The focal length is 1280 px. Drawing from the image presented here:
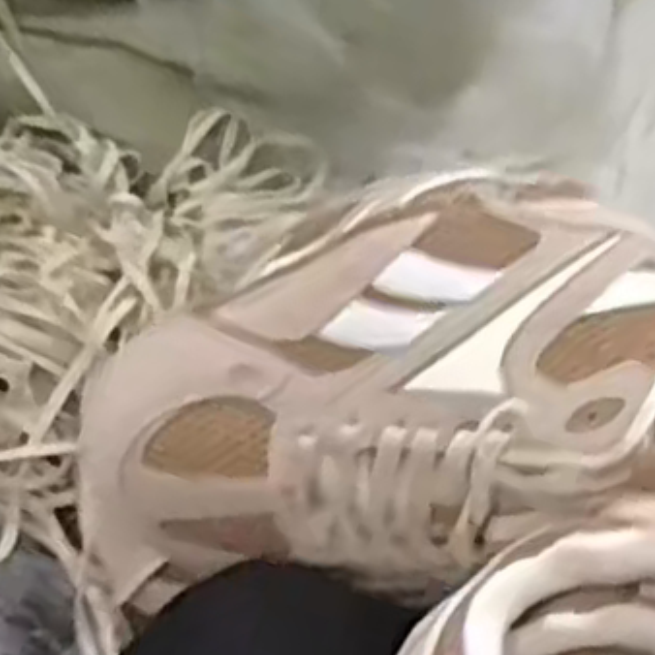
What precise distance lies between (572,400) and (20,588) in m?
0.51

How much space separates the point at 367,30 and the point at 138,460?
2.154 feet

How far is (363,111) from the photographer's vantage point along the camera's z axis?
1.06 metres

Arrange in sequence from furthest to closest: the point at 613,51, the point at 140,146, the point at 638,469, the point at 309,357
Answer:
1. the point at 613,51
2. the point at 140,146
3. the point at 309,357
4. the point at 638,469

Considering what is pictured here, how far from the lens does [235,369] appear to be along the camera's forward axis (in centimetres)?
42.8

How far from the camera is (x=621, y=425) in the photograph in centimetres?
38.3

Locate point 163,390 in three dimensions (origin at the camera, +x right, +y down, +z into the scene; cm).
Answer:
(-5.5, 2.2, 44.6)

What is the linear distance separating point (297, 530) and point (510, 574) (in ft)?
0.31

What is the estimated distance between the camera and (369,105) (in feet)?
3.48

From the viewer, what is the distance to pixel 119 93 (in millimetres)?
1046

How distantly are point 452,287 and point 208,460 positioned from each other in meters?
0.10

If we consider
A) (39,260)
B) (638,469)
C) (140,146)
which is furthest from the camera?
(140,146)

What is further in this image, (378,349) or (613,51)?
(613,51)

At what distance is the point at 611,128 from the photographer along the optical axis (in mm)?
1136

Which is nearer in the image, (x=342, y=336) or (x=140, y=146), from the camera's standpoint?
(x=342, y=336)

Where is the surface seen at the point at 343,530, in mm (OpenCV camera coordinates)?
(5, 69, 436)

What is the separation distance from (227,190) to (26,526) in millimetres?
337

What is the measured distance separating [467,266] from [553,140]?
720 mm

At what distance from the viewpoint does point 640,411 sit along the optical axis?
0.38m

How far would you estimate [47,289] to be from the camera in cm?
85.3

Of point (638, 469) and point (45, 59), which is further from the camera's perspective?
point (45, 59)

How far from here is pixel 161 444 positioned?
1.445ft

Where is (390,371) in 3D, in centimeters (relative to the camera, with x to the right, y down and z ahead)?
(2.0, 1.4, 41.2)
